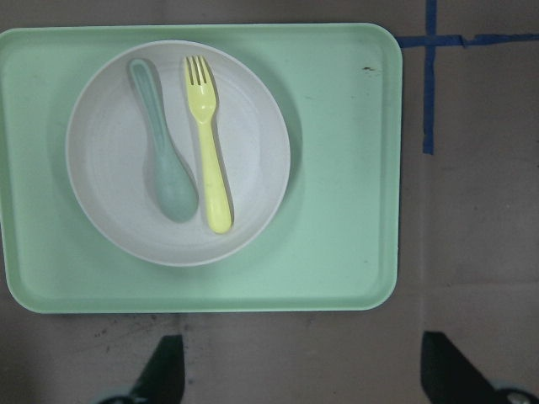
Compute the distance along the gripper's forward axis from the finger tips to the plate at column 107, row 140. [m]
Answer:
0.210 m.
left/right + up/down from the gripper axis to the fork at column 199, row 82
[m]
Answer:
To center the fork at column 199, row 82 on the tool axis, the gripper moves 0.078 m left and 0.146 m up.
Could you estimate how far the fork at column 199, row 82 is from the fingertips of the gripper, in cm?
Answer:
The fingertips are 26.2 cm from the fork at column 199, row 82.
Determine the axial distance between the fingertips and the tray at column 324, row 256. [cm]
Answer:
22.2 cm or so.
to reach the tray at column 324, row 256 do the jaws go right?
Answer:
Yep
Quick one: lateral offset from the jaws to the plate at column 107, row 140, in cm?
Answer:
Maybe 16.6 cm left.
